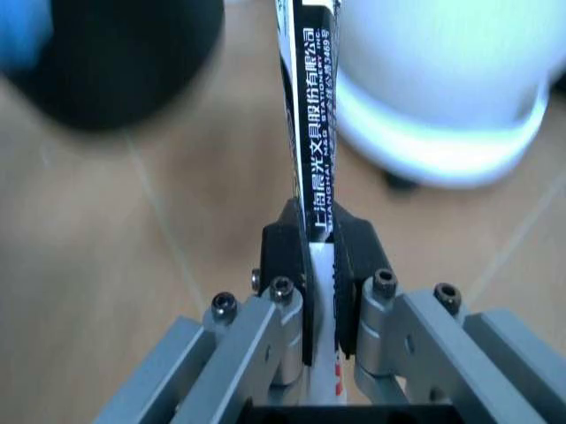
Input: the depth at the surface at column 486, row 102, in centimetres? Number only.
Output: 38.7
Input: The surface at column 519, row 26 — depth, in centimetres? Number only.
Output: 32.3
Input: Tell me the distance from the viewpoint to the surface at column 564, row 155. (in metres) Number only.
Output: 0.568
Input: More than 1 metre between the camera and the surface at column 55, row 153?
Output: nope
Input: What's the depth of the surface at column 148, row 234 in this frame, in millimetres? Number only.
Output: 458
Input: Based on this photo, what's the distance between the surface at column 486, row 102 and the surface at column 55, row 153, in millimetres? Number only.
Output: 735
